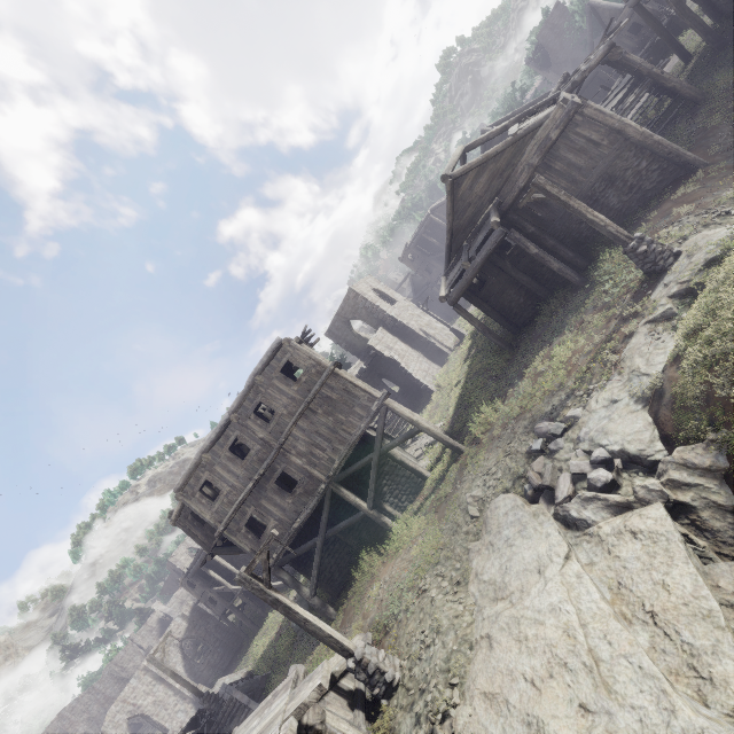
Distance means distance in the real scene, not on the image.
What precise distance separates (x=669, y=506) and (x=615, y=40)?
42.8 m

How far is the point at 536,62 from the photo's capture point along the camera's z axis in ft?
182

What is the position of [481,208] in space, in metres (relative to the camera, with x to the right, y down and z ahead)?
(5.71, -7.95, 18.38)

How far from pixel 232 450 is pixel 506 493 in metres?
14.0

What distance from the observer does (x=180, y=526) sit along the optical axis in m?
19.3

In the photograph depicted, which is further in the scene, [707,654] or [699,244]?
[699,244]

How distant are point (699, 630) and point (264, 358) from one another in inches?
645

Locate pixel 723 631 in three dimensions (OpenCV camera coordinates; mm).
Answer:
(4840, 3593, 4988)

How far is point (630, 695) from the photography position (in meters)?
4.88

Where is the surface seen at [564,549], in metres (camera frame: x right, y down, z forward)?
(4.10, 3.79, 7.61)

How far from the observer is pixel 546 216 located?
56.7ft

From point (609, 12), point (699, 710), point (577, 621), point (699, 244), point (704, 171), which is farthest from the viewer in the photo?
point (609, 12)

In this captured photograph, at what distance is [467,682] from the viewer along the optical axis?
7.28 metres

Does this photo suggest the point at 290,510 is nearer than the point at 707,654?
No

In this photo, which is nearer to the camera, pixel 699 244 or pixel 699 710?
pixel 699 710

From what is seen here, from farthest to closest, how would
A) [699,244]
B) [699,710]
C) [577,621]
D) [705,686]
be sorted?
[699,244]
[577,621]
[705,686]
[699,710]

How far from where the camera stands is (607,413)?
9727 mm

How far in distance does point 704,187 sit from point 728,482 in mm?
12404

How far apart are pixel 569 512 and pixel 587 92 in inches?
1639

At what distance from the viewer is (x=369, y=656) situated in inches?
366

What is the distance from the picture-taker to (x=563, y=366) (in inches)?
489

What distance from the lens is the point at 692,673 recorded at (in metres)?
4.95

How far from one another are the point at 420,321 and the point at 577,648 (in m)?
32.1
